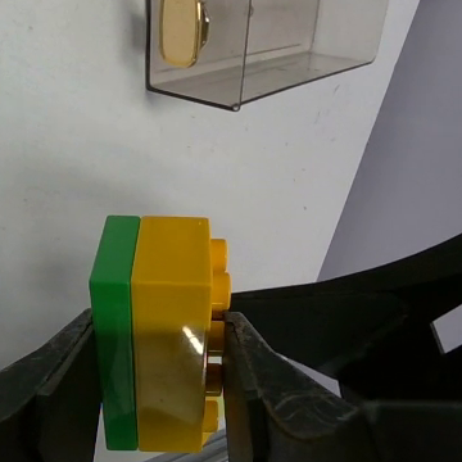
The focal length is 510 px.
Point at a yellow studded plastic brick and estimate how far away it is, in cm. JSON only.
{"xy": [181, 282], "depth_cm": 11.8}
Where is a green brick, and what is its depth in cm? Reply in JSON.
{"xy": [109, 282], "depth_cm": 11.8}
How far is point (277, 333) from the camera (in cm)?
20.3
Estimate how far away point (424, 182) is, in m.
0.69
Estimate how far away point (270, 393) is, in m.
0.08
